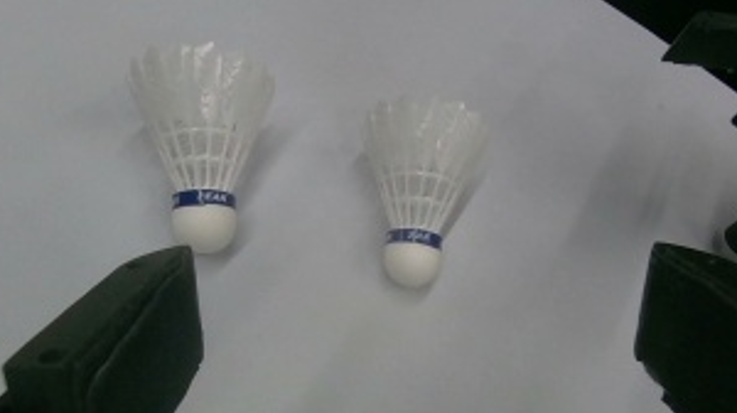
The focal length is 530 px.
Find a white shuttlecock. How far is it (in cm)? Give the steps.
Pixel: (426, 136)
Opposite edges: (426, 104), (426, 283)
Span in the image = 283 - 104 = 179 px
Physical span: about 7.9 cm
Distance from the camera = focal length * physical span / span in the image = 530 * 7.9 / 179 = 23.4 cm
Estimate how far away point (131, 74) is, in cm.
21.7
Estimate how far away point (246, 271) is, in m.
0.230
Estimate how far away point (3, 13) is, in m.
0.263
